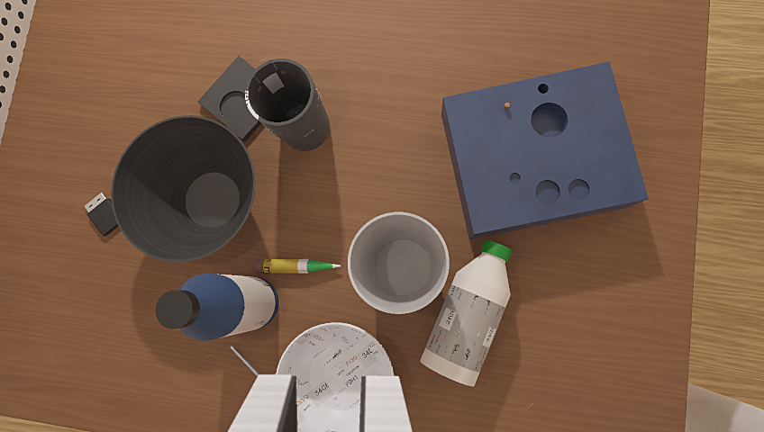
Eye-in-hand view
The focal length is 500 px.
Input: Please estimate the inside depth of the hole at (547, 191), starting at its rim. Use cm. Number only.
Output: 0.6
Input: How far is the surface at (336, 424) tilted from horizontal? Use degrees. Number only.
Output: 52
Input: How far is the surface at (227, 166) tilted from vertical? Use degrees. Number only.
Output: 34
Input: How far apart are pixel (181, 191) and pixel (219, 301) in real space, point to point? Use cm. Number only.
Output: 21.4
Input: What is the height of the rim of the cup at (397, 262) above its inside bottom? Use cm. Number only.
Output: 10.6
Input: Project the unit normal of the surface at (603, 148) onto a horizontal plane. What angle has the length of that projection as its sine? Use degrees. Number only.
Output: 0
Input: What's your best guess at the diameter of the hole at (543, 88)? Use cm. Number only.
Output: 1.1
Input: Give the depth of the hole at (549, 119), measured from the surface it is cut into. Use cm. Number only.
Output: 1.9
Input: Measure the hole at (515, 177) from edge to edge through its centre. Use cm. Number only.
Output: 1.1
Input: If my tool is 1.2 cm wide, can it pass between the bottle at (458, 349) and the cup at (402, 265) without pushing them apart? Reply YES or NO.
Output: YES
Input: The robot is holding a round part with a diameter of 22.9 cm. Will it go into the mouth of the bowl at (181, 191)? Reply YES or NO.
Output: NO
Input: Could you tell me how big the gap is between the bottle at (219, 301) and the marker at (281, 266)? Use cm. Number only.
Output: 0.5
